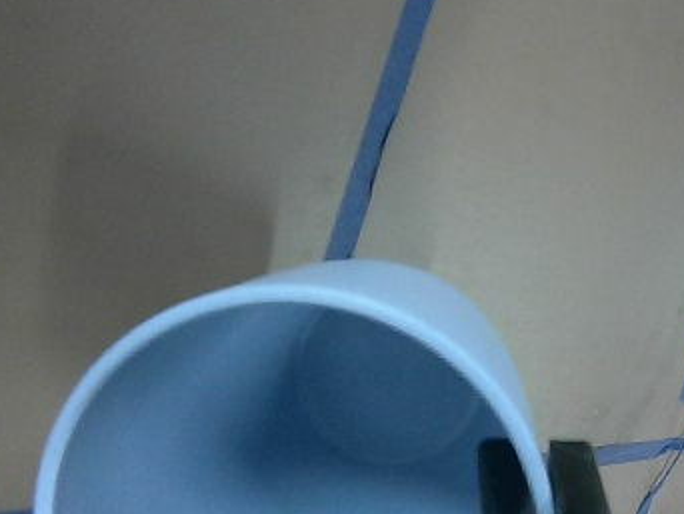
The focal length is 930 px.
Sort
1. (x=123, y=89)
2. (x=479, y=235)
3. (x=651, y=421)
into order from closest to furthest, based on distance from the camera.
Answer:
(x=123, y=89) → (x=479, y=235) → (x=651, y=421)

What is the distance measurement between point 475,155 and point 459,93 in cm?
2.2

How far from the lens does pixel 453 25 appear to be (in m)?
0.275

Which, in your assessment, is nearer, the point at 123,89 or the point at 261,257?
the point at 123,89

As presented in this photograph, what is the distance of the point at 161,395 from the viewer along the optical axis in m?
0.177

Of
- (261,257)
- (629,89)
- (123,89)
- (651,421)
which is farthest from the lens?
(651,421)

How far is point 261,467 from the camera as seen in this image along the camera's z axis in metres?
0.212

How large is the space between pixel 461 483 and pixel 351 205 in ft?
0.291

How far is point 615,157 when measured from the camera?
0.340 m

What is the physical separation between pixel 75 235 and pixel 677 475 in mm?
340

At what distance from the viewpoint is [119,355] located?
0.145m

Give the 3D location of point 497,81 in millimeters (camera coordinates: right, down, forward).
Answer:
(49, -56, 291)

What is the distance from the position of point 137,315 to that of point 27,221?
37 millimetres

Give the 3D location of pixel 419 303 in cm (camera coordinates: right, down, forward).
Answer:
(1.4, 0.8, 16.9)

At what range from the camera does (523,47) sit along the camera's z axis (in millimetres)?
294

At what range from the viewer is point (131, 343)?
0.474ft

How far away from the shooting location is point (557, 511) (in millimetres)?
132

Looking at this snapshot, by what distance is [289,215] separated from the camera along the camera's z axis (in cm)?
26.1

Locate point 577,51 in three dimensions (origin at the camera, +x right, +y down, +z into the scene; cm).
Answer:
(8.0, -7.1, 31.1)

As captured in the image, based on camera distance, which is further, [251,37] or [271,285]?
[251,37]

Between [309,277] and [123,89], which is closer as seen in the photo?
[309,277]

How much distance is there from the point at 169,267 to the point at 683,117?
22.5 centimetres

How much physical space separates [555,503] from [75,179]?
14.1 cm
